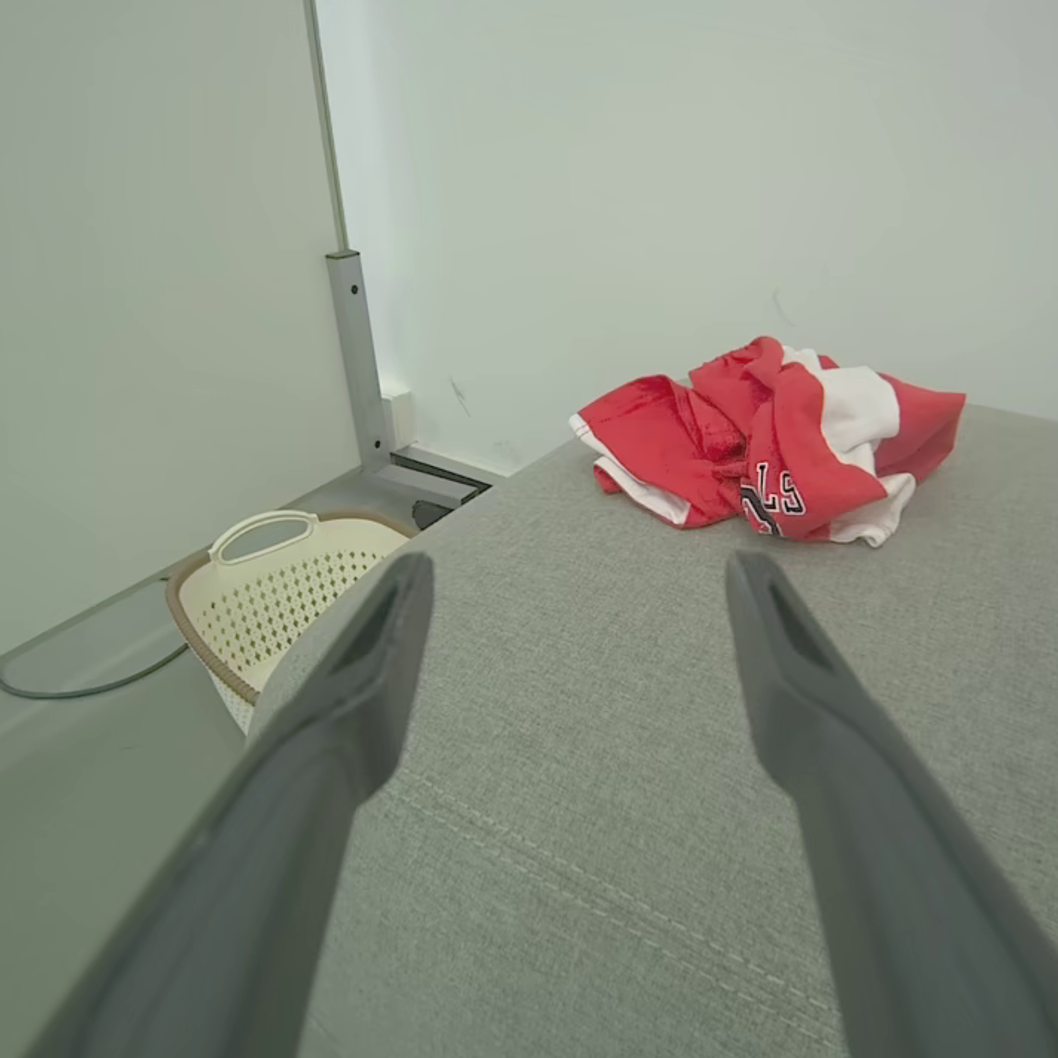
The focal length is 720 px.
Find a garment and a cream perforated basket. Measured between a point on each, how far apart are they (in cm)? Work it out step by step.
Garment: pixel (797, 439), depth ≈ 34.1 cm
Cream perforated basket: pixel (250, 600), depth ≈ 78.3 cm
Gap in the image plane ≈ 46.9 cm
Depth gap = 78.3 - 34.1 = 44.2 cm
Total distance = √(gap in the image plane² + depth gap²) = √(46.9² + 44.2²) = 64.4 cm
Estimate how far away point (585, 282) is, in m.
0.866
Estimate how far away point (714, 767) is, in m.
0.259
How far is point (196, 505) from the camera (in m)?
0.859
